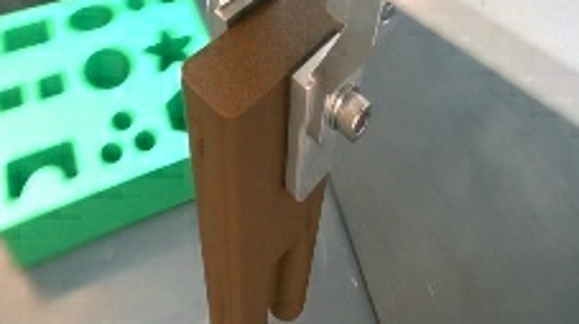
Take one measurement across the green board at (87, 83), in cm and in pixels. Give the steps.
Actual size ≈ 22.9 cm
Edges: (68, 1), (121, 224)
Apparent size = sqrt((121 - 68)^2 + (224 - 1)^2) = 229 px
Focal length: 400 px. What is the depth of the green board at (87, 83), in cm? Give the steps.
Depth = focal length * actual size / apparent size = 400 * 22.9 / 229 = 40.0 cm
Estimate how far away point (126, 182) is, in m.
0.355
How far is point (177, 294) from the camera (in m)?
0.362
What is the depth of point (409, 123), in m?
0.366
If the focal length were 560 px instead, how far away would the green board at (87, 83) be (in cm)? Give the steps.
Depth = focal length * actual size / apparent size = 560 * 22.9 / 229 = 56.0 cm
